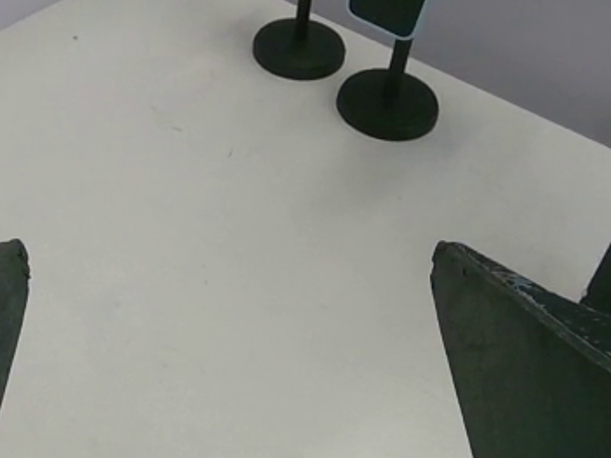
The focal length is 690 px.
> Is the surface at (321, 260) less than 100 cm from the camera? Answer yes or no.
Yes
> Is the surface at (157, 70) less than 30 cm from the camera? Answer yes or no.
No
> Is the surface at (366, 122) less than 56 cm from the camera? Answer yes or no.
No
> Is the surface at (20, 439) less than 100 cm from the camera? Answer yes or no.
Yes
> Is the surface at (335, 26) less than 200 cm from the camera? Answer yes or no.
Yes
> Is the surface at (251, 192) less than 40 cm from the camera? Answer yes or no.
No
